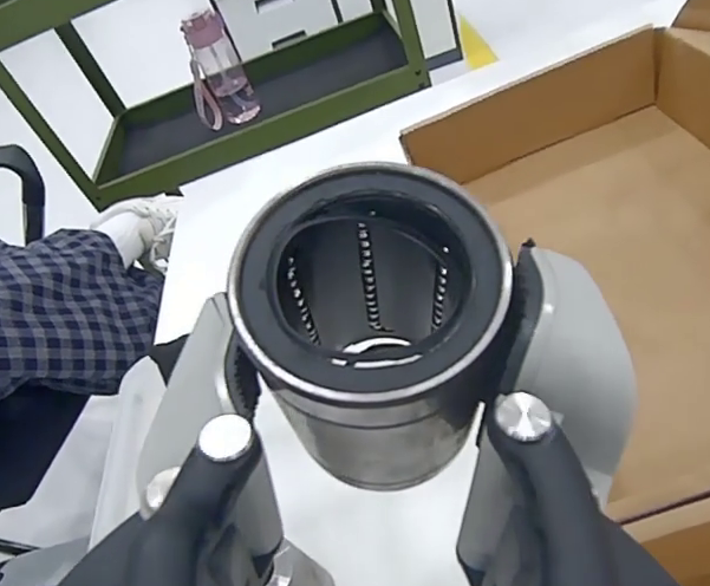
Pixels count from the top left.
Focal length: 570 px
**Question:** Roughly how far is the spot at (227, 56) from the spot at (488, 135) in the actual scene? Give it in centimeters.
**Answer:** 80.3 centimeters

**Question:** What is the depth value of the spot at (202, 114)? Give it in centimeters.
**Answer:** 116.2 centimeters

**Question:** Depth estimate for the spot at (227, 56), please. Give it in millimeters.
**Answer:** 1089 millimeters

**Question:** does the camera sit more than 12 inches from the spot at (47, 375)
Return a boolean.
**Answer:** True

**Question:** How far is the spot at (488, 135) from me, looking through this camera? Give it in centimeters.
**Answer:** 44.4 centimeters

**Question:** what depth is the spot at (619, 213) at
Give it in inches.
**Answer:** 15.0 inches

